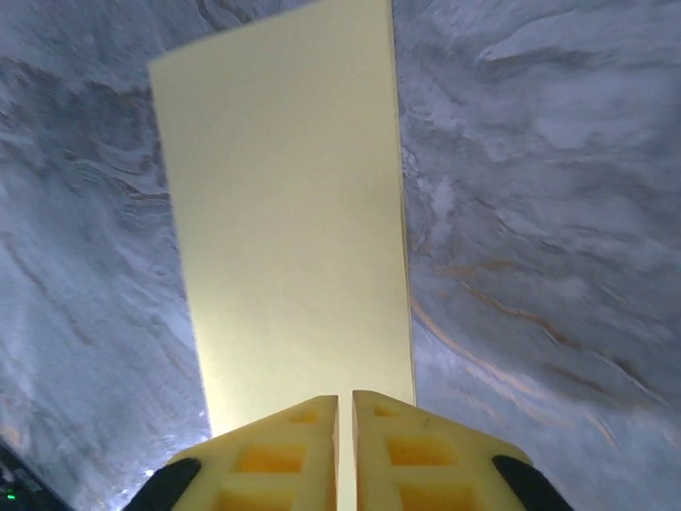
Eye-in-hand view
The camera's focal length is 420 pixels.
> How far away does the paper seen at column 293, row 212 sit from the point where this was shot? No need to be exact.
0.13 meters
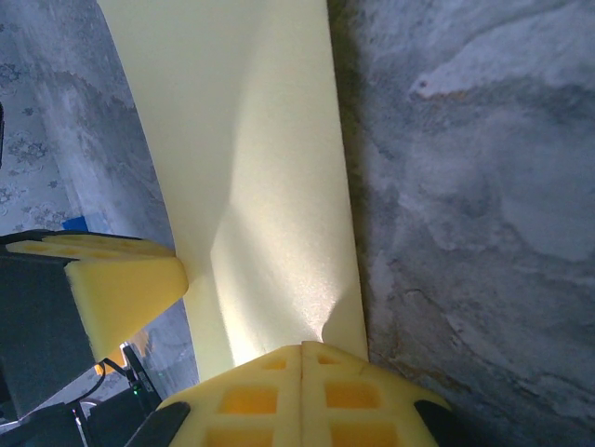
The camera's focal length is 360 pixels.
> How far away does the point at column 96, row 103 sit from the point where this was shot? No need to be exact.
0.21 meters
